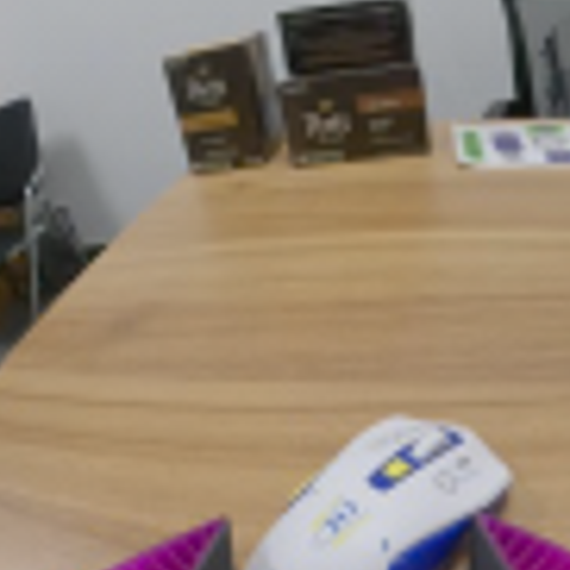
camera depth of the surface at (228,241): 0.467 metres
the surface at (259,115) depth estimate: 0.603 metres
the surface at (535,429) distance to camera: 0.227 metres
